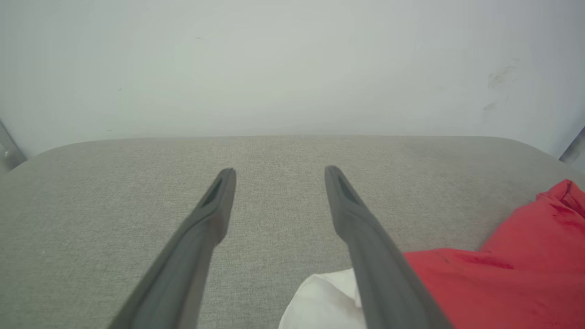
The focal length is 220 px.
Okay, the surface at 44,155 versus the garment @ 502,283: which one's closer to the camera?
garment @ 502,283
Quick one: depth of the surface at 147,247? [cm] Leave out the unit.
22.7
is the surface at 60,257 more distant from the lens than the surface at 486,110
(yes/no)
No
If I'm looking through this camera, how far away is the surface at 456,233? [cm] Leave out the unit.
25.8
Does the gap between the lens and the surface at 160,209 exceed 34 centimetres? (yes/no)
No
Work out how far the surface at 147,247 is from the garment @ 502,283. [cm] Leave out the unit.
34.9
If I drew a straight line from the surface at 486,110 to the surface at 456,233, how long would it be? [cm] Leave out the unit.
65.3
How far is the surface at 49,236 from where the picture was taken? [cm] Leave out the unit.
23.1
